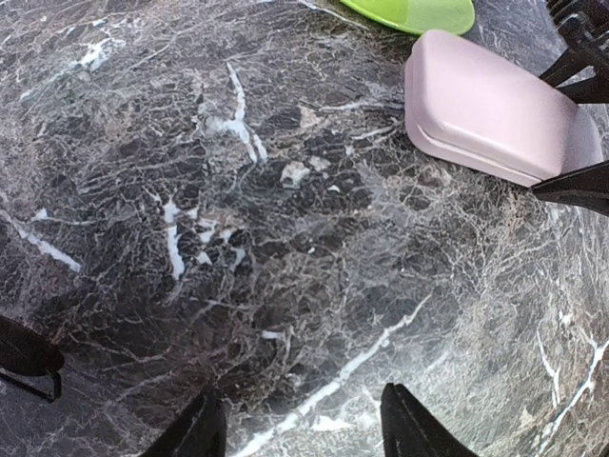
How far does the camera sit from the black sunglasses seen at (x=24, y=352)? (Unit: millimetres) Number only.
99
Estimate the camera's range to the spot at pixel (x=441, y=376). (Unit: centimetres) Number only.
15.8
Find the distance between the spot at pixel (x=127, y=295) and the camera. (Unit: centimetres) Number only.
14.3
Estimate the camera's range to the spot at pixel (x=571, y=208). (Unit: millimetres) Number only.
203
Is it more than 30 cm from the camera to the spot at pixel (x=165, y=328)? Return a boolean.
false
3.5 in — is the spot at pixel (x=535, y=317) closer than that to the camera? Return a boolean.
false
